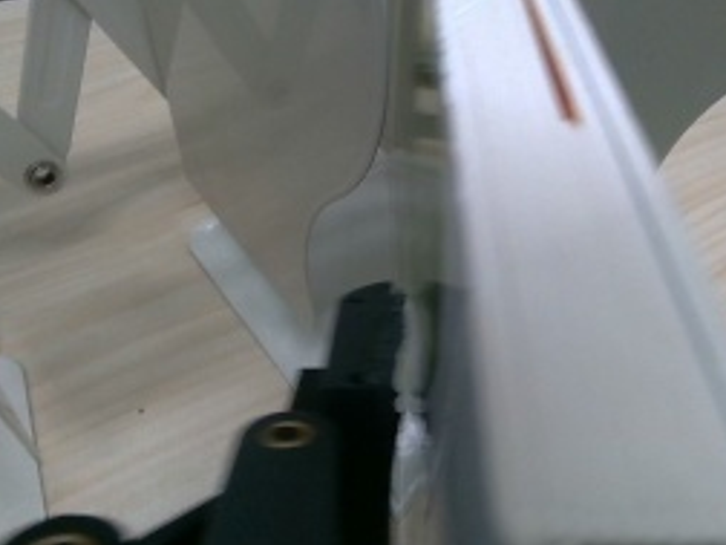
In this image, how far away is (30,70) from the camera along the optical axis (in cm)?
16.0

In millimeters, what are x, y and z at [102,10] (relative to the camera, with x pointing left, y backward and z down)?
(63, -157, -63)

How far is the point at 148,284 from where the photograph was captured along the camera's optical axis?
204 millimetres

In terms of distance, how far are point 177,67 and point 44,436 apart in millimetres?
103

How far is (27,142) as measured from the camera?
0.170 meters

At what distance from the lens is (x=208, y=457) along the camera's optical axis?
0.165 meters

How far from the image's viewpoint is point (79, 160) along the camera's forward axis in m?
0.244

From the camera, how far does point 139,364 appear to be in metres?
0.184

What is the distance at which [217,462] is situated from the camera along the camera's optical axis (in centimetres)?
16.5

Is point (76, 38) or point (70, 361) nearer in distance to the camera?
point (76, 38)

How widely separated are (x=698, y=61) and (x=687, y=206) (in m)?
0.149

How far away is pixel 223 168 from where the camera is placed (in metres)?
0.173

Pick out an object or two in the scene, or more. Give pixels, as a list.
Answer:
- book (568, 307)

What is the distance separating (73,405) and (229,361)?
0.043 metres

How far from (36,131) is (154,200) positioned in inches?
2.45

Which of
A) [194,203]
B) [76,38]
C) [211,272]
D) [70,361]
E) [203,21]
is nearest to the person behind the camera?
[203,21]

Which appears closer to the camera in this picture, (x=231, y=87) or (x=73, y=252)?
(x=231, y=87)

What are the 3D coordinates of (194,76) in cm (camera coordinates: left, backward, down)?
(4.1, -15.8, -4.8)
